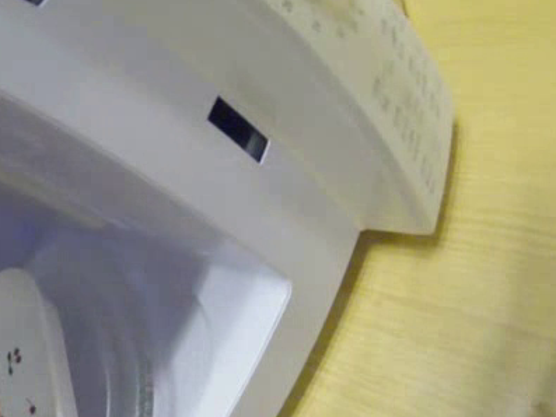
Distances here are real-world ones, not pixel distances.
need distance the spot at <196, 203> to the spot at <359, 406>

4.5 in

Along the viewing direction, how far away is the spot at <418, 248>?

7.7 in

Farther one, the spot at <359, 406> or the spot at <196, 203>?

the spot at <359, 406>

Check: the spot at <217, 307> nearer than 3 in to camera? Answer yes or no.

no

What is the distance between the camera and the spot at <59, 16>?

3.6 in

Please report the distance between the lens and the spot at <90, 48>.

3.8 in

